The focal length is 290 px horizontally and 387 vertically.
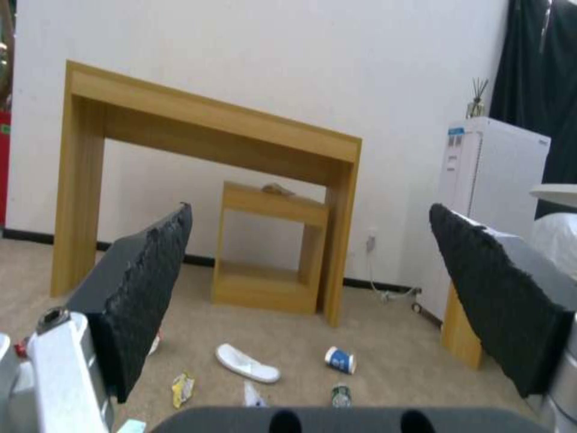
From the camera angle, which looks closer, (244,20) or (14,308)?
(14,308)

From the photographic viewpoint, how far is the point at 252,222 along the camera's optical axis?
202.8 centimetres

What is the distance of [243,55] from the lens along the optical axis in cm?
190.5

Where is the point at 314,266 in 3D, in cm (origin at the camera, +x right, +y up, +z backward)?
(13.7, -21.2, -165.0)

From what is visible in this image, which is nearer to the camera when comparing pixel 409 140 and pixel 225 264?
pixel 225 264

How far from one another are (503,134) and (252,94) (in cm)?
154.2

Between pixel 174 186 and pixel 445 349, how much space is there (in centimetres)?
178.1

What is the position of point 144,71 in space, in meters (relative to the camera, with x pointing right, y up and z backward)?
(-0.904, 0.680, -1.795)

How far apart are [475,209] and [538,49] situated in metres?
1.53

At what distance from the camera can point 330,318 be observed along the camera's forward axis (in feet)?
5.16

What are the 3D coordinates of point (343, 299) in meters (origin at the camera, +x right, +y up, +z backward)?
(0.360, -0.418, -1.954)

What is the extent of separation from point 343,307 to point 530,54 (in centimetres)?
222.5

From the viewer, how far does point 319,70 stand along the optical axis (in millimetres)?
2019

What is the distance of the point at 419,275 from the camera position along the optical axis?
2.36 meters

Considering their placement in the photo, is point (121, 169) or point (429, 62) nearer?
point (121, 169)

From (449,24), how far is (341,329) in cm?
193.5

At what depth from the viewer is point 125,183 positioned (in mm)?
1831

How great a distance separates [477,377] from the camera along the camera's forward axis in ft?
4.56

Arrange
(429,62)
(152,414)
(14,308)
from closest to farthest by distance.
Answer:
(152,414) < (14,308) < (429,62)

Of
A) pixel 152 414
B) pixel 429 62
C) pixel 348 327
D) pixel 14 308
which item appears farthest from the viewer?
pixel 429 62

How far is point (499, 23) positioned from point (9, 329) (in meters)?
3.30

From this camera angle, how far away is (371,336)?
1.55 m

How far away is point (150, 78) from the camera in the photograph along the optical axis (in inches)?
71.09
